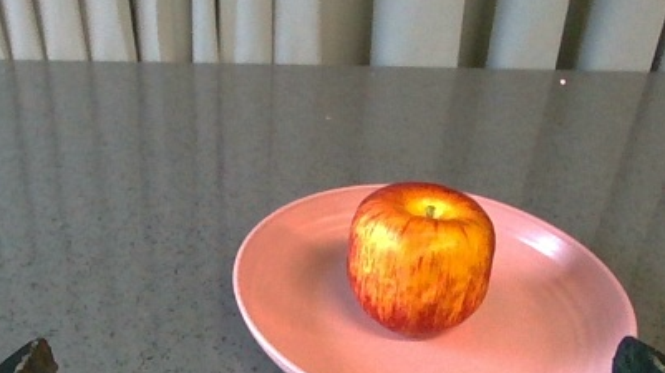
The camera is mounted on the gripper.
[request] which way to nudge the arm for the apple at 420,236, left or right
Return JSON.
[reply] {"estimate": "right"}
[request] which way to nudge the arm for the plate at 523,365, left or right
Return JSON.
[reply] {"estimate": "right"}
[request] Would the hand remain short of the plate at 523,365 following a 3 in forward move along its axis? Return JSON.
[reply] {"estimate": true}
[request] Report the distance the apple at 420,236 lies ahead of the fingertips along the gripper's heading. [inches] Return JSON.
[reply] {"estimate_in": 6.8}
